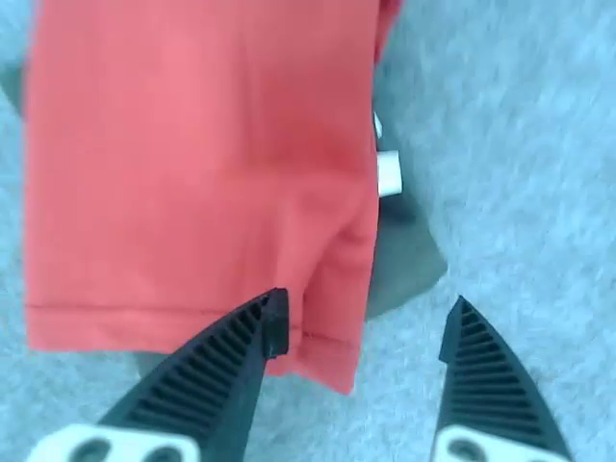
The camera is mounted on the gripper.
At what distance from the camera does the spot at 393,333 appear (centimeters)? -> about 22.0cm
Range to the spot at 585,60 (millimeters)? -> about 205mm
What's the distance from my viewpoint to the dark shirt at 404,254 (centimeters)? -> about 18.3cm
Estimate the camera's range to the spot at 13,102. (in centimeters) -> about 20.0cm
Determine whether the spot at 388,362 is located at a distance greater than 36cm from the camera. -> no
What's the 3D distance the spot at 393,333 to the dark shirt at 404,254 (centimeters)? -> about 5.7cm
